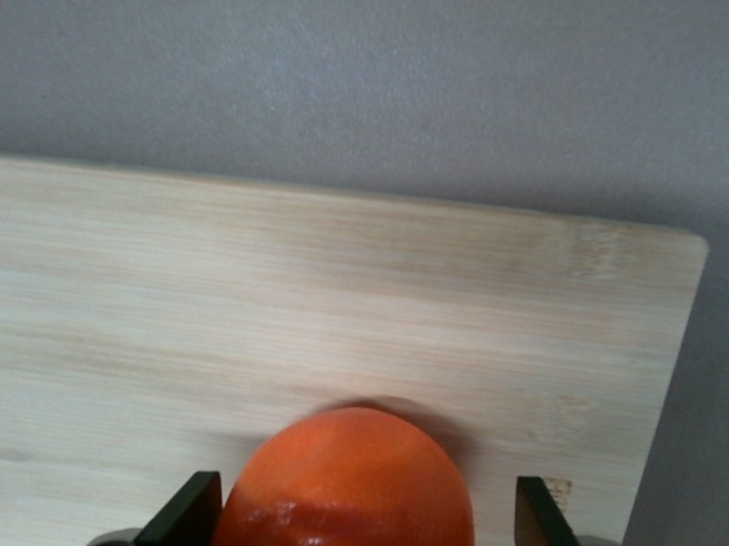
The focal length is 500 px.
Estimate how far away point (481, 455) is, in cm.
16.7
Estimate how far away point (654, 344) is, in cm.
15.0
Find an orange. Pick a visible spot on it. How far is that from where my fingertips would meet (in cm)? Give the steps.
Where the fingertips would meet: pixel (369, 503), depth ≈ 16.4 cm
Orange: pixel (343, 511), depth ≈ 12.4 cm
Ahead = object depth - fingertip depth = 12.4 - 16.4 = -4.0 cm
Right of the fingertips ≈ -0.4 cm
Down from the fingertips ≈ -1.3 cm
Straight-line distance = √(ahead² + right² + down²) = √((-4.0)² + (-0.4)² + (-1.3)²) = 4.2 cm
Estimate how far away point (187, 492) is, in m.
0.136
